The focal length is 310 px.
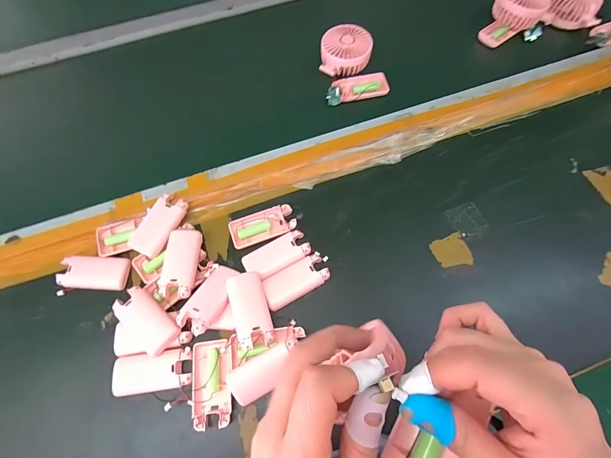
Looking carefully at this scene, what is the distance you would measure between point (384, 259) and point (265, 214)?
184 mm

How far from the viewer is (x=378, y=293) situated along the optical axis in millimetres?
420

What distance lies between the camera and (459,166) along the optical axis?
0.490 metres

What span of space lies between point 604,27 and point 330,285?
0.688 m

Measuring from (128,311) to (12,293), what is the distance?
17.9cm

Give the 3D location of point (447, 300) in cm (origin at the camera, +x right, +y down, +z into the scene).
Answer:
(19.4, 9.7, 42.3)

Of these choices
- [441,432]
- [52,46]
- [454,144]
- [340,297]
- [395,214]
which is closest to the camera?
[441,432]

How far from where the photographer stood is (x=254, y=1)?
2.050 feet

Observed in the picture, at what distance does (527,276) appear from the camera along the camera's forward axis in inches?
16.89

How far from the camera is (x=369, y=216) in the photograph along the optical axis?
0.469 metres

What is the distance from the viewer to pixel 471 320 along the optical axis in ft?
0.666

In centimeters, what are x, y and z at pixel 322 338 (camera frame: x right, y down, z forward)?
(1.0, 6.5, 18.4)

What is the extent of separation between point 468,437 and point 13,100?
86.8 centimetres

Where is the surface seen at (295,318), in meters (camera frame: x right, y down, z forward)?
(-0.014, 0.119, 0.412)

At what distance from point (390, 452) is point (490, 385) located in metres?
0.092

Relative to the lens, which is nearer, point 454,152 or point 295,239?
point 295,239

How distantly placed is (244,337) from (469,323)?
25.6 cm

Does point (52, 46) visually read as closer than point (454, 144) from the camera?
No

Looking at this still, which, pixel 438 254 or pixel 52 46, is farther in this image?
pixel 52 46

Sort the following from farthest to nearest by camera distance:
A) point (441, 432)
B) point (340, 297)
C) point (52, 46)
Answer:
point (52, 46), point (340, 297), point (441, 432)

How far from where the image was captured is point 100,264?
43.6 centimetres

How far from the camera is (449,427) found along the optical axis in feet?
0.507

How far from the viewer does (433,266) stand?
439mm
